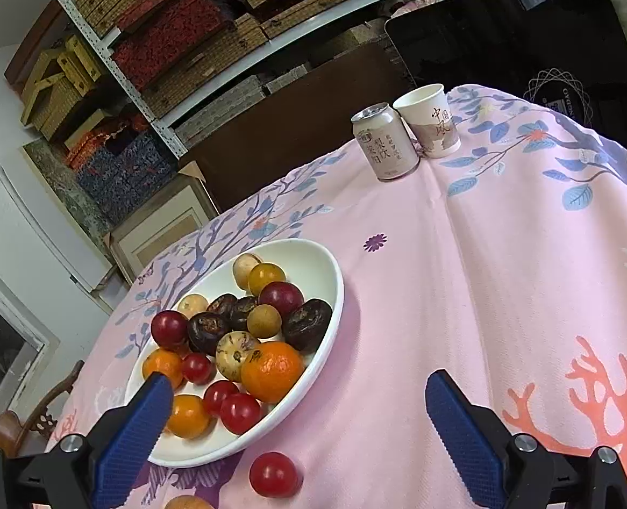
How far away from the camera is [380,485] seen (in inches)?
5.78

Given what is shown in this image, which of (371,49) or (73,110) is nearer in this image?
(371,49)

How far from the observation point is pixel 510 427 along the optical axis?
127 millimetres

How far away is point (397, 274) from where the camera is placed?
0.278 m

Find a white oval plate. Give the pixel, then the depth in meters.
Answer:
(326, 271), 0.290 meters

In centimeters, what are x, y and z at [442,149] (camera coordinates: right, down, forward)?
(16.6, -13.8, 39.1)

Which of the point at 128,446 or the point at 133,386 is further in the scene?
the point at 133,386

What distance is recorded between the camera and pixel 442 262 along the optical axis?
0.843ft

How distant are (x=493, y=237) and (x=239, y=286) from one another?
0.260m

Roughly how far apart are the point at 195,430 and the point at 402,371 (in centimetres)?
16.4

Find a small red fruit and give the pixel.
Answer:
[275,474]

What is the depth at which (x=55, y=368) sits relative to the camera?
1.016 meters

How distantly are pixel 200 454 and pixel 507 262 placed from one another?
0.891 ft

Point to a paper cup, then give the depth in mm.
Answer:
(430, 124), 373 mm

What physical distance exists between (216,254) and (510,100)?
1.752 ft

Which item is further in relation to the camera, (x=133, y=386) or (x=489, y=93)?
(x=489, y=93)

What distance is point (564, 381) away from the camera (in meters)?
0.124

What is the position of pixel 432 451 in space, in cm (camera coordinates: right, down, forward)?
(6.5, 10.3, 14.6)

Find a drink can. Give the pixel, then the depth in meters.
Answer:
(383,142), 0.389 meters

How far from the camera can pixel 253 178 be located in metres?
1.231

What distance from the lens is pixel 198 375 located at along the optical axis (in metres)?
0.277
